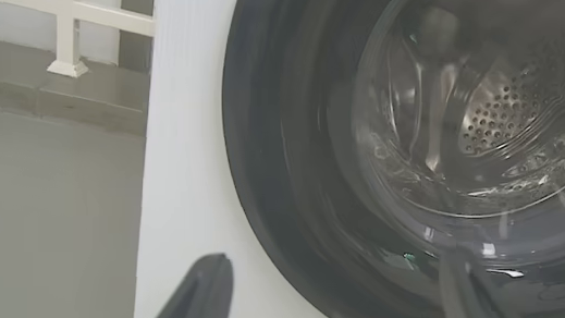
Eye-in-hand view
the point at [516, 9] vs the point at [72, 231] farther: point at [72, 231]
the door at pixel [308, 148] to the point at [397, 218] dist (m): 0.12
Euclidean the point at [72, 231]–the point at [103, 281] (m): 0.14
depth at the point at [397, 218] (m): 0.49
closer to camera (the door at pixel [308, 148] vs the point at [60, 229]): door at pixel [308, 148]
